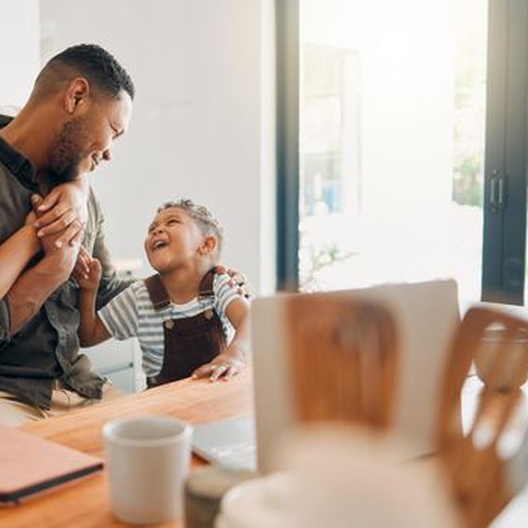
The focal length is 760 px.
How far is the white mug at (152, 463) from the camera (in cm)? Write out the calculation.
Edges: (146, 415), (146, 524)
Real size ≈ 10.2 cm
Apparent size = 524 - 415 = 109 px
Depth = focal length * real size / apparent size = 760 * 10.2 / 109 = 71.1 cm
